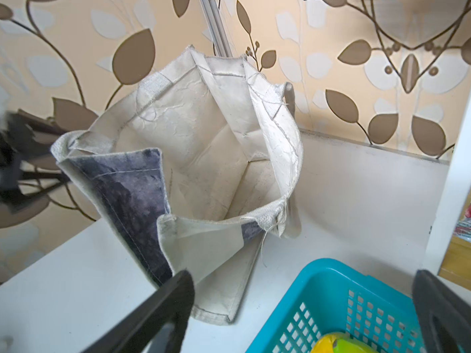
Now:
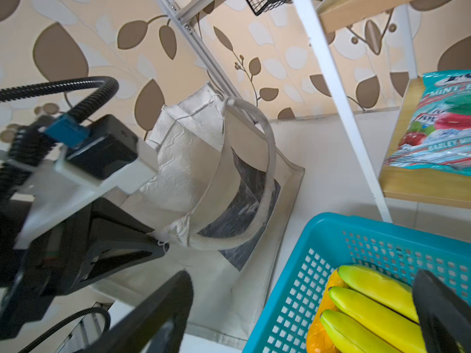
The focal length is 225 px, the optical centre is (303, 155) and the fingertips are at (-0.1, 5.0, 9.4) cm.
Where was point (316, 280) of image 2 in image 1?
[298, 347]
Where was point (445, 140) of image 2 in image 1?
out of view
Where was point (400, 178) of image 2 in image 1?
out of view
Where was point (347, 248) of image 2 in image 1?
[346, 312]
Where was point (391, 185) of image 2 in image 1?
[455, 265]
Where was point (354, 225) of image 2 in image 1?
[367, 288]
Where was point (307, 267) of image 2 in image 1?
[293, 327]
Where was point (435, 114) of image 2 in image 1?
out of view
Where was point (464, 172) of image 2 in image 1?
out of view
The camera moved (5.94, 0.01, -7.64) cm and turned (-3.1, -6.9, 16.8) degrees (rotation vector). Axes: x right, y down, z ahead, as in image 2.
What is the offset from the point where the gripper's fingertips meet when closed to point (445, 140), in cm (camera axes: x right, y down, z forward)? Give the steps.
Match in image 1: out of view, so can't triangulate
Estimated depth ~ 20.6 cm
Right of the camera = (x - centre x) * depth / focal length = (445 - 303) * 20.6 / 225 = 13.0 cm
Down from the camera = (y - centre y) * depth / focal length = (140 - 155) * 20.6 / 225 = -1.4 cm
Offset = (right, down, depth) - fingertips = (13.0, -1.4, 20.6) - (-0.1, 5.0, 9.4) = (13.1, -6.4, 11.2) cm
Between the fingers? no
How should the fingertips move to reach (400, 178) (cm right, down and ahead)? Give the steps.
Match in image 1: out of view, so can't triangulate
Estimated depth ~ 24.0 cm
Right of the camera ~ 10.3 cm
Down from the camera ~ 2.3 cm
Offset = (right, down, depth) - fingertips = (10.3, 2.3, 24.0) - (-0.1, 5.0, 9.4) = (10.4, -2.7, 14.6) cm
Between the fingers? no
